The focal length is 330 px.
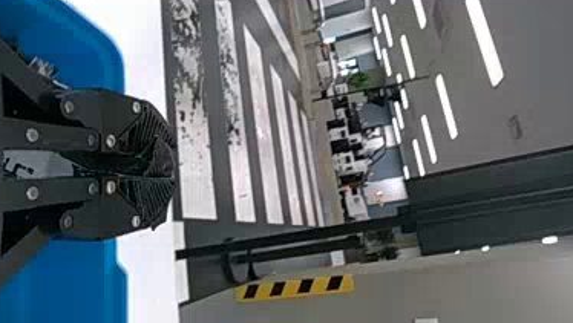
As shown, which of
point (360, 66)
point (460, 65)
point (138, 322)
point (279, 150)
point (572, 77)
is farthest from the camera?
point (360, 66)

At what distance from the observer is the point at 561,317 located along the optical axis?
1749mm

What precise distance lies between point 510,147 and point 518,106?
1.911ft

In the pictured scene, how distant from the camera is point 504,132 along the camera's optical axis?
4.124 meters

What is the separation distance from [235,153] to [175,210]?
106.1 cm

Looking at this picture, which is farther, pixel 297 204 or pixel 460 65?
pixel 460 65

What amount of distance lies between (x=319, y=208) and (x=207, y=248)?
15.924 feet

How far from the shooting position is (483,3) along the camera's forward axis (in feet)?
13.094

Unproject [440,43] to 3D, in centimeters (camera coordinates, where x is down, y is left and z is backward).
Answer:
(-206.0, -268.1, -581.7)

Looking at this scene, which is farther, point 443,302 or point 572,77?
point 572,77

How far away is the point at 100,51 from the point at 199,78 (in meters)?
2.210

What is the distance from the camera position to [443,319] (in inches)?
74.43

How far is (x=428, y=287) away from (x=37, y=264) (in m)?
2.090

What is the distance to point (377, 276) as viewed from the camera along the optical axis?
203.7cm

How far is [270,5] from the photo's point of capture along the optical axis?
554.4 centimetres

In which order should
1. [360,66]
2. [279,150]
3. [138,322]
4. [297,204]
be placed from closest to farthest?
[138,322], [279,150], [297,204], [360,66]

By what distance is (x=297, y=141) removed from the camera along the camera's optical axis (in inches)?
215.64

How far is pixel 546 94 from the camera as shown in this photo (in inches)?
122.12

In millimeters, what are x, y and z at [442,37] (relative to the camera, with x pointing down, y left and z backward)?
(-2103, -2627, -5644)

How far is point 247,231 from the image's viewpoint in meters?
2.697

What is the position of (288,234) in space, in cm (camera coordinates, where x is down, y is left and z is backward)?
(32.6, -0.9, -147.6)

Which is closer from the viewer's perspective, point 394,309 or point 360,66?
point 394,309

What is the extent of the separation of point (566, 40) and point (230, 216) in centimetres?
300.4
